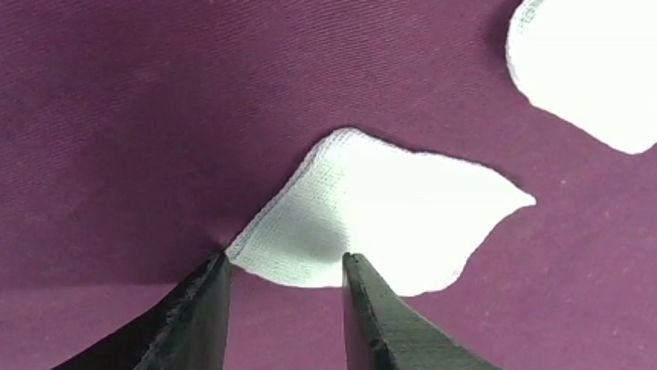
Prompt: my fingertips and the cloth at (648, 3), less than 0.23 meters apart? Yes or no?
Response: yes

